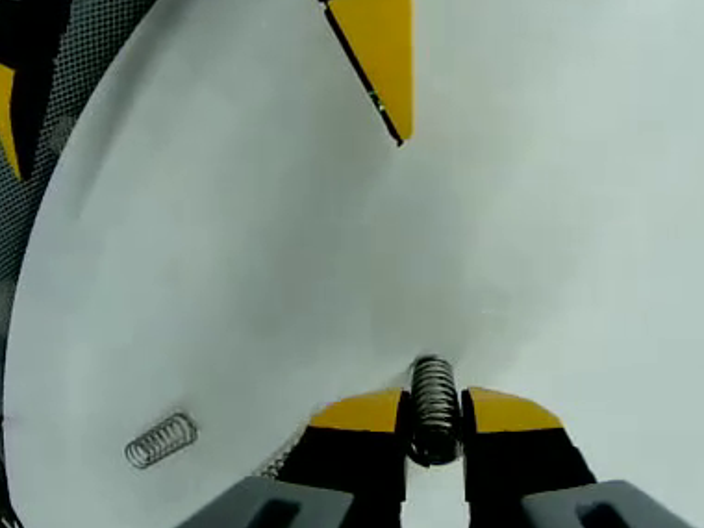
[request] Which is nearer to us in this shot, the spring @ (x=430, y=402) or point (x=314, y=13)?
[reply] Comparing the spring @ (x=430, y=402) with point (x=314, y=13), the nearer to the camera is the spring @ (x=430, y=402).
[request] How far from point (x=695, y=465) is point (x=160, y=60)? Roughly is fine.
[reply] The distance separating point (x=160, y=60) and point (x=695, y=465) is roughly 14 in.
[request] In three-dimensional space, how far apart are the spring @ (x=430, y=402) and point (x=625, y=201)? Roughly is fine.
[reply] The segment joining the spring @ (x=430, y=402) and point (x=625, y=201) has a length of 5 in.
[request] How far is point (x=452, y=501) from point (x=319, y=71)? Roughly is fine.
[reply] A straight line from point (x=452, y=501) to point (x=319, y=71) would be 8 in long.
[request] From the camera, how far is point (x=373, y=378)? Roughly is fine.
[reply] The z-distance from the camera to point (x=373, y=378) is 6 in.
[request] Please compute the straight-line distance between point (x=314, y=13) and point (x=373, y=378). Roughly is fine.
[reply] Taking depth into account, point (x=314, y=13) and point (x=373, y=378) are 6 in apart.
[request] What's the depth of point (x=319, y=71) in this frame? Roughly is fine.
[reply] The picture puts point (x=319, y=71) at a depth of 6 in.
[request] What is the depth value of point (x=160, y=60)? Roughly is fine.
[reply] The picture puts point (x=160, y=60) at a depth of 7 in.
